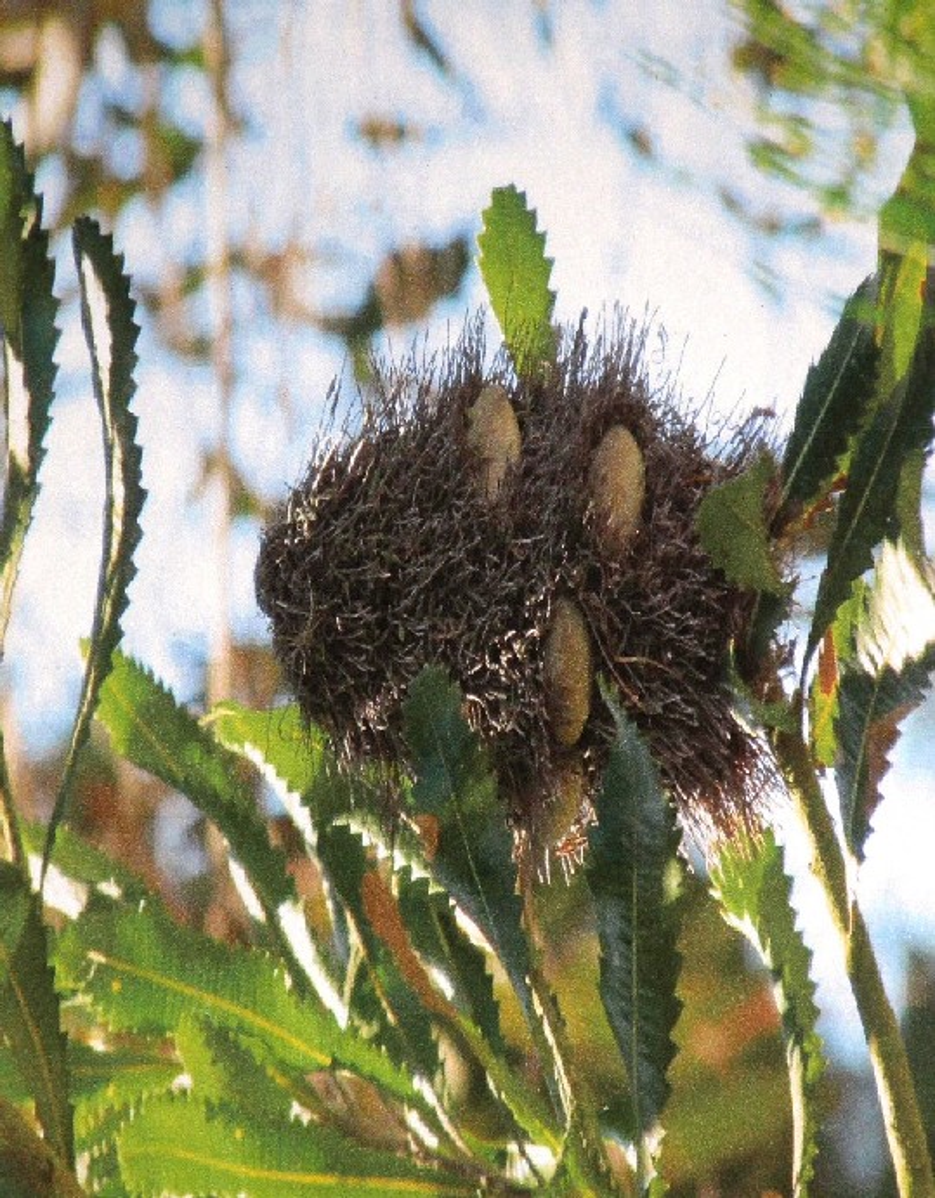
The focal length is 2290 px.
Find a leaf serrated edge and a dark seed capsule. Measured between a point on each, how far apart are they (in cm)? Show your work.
Leaf serrated edge: at (118, 477), depth: about 45.4 cm
Dark seed capsule: at (568, 673), depth: about 45.2 cm
Offset across the image: about 9.7 cm
Depth offset = 45.4 - 45.2 = 0.2 cm
Total distance = sqrt(offset across the image^2 + depth offset^2) = sqrt(9.7^2 + 0.2^2) = 9.7 cm
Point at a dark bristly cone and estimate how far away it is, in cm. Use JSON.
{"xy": [523, 579], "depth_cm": 45.5}
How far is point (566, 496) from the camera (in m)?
0.46
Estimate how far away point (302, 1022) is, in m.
0.48
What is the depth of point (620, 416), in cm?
47.3
